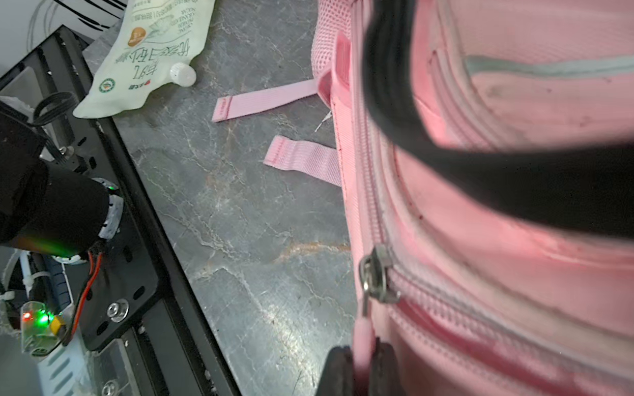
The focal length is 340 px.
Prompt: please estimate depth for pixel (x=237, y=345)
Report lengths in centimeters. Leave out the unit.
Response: 25.2

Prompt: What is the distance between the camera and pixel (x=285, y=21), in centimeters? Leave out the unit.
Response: 33.9

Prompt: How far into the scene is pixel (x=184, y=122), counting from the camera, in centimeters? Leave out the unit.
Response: 34.4

